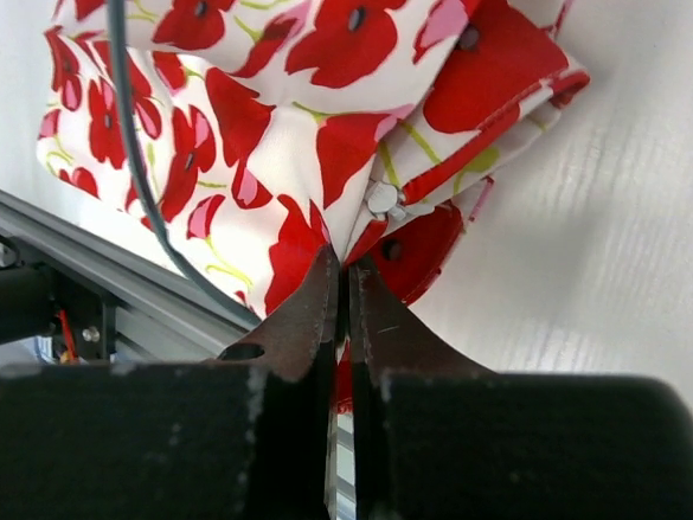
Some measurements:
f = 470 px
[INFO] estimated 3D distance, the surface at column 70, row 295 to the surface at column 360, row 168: 35.9 cm.
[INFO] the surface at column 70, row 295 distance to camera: 40.0 cm.
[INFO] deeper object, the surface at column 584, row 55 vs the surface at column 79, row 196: The surface at column 79, row 196.
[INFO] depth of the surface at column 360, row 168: 15.0 cm.
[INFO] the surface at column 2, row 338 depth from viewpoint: 38.5 cm.
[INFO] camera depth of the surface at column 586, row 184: 16.5 cm.
